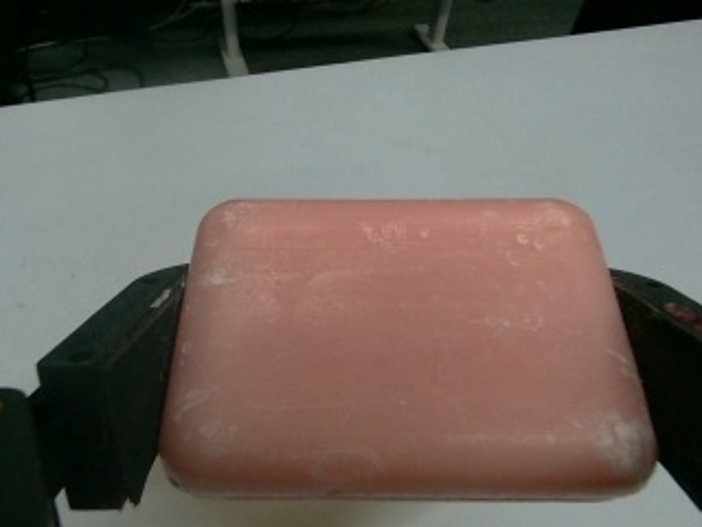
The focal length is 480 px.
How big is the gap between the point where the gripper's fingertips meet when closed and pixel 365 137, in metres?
0.244

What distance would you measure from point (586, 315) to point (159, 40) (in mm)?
1699

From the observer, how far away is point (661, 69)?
0.441 metres

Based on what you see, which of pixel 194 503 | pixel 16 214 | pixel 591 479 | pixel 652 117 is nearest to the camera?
pixel 591 479

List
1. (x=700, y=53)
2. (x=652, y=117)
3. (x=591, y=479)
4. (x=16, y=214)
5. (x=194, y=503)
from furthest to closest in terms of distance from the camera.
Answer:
1. (x=700, y=53)
2. (x=652, y=117)
3. (x=16, y=214)
4. (x=194, y=503)
5. (x=591, y=479)

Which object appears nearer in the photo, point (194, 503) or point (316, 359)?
point (316, 359)

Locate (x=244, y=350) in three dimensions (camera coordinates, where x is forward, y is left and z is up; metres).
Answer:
(0.074, 0.017, -0.014)

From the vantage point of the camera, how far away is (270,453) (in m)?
0.067

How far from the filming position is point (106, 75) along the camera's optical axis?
1.374m

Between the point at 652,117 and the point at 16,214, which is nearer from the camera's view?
the point at 16,214

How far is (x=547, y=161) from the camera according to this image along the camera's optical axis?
0.340 metres

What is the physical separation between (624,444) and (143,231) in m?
0.258

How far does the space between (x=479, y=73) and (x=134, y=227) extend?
0.304 metres

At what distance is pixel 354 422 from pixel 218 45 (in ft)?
5.374

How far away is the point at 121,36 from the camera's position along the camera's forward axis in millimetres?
1468

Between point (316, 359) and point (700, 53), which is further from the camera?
point (700, 53)

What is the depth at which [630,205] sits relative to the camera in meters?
0.321

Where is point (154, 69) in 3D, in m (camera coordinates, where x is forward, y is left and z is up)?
(1.409, 0.588, 0.580)

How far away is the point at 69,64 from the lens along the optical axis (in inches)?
54.39

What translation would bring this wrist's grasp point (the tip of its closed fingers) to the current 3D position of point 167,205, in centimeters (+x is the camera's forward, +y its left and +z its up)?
(16.8, 11.7, 4.2)

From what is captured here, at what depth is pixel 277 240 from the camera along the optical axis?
8.4cm

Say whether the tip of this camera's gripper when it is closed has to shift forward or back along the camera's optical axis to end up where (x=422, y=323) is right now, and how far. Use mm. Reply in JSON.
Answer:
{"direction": "back", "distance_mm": 37}

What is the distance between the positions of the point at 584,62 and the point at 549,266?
0.437m

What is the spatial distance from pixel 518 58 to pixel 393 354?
430 millimetres

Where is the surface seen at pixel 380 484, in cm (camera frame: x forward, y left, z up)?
(6.7, -0.4, -3.1)

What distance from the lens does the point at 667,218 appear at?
316mm

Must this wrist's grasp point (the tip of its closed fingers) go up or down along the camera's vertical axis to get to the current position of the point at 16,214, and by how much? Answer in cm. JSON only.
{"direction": "up", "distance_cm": 3.6}
